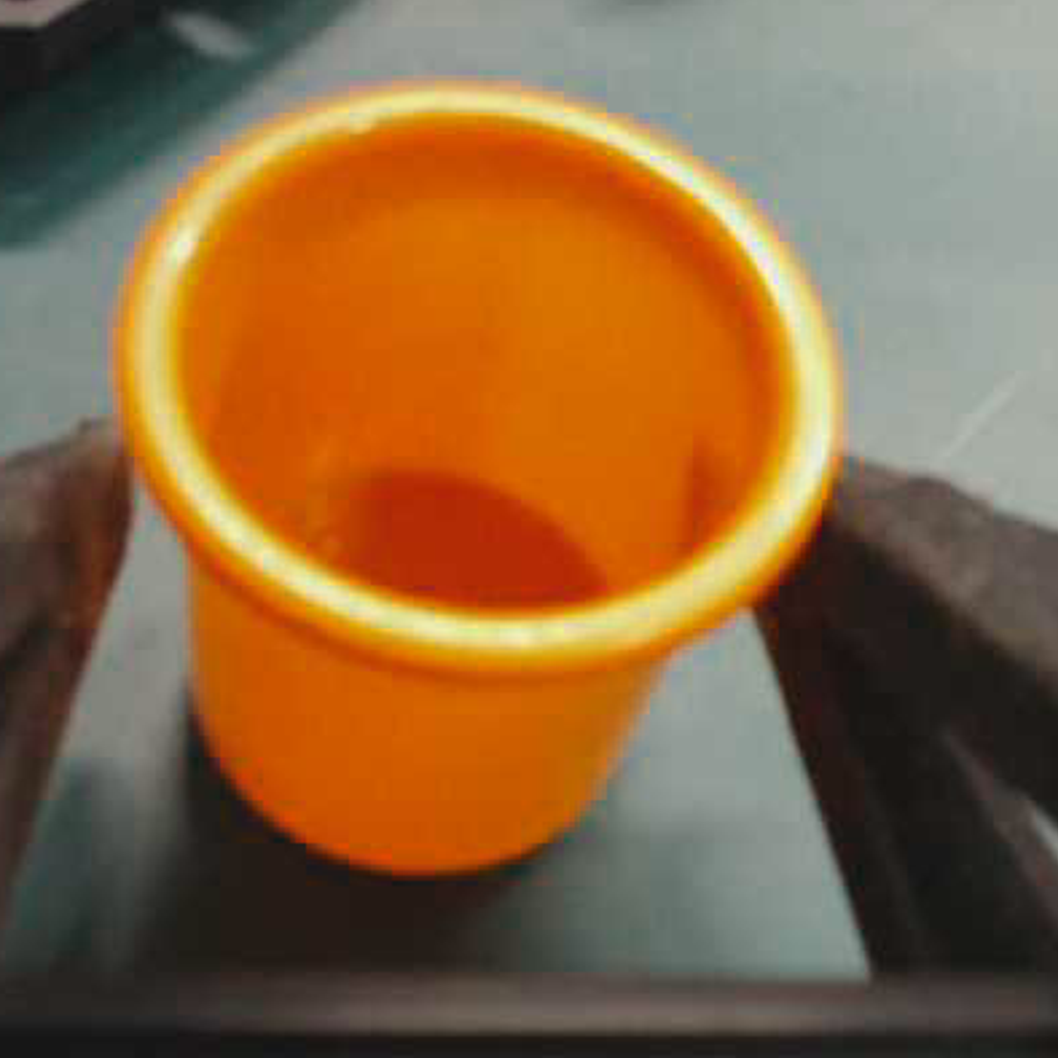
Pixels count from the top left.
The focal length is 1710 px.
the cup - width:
55mm
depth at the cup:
180mm
